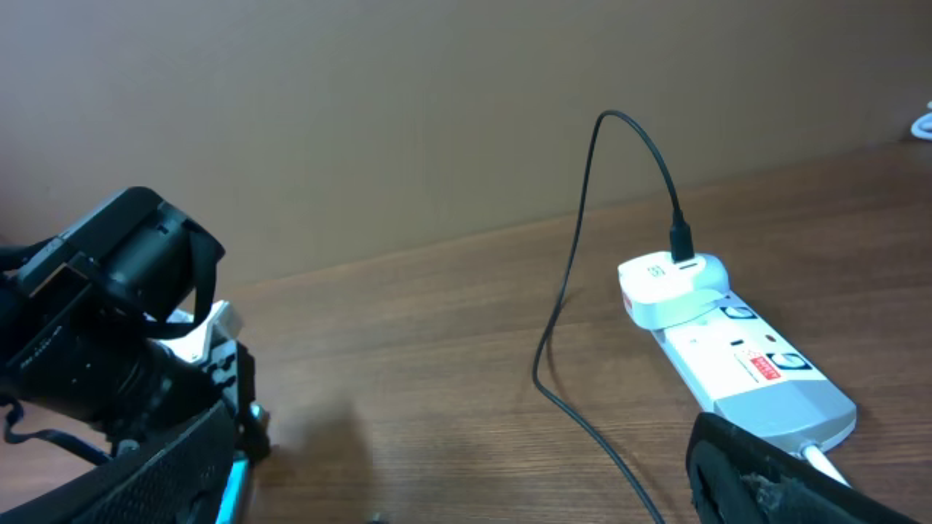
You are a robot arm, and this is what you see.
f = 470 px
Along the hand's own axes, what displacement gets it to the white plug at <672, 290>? 5.5 in to the right, then 3.1 in down, then 8.2 in forward
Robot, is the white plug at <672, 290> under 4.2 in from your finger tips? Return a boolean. False
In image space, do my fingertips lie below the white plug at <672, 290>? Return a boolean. True
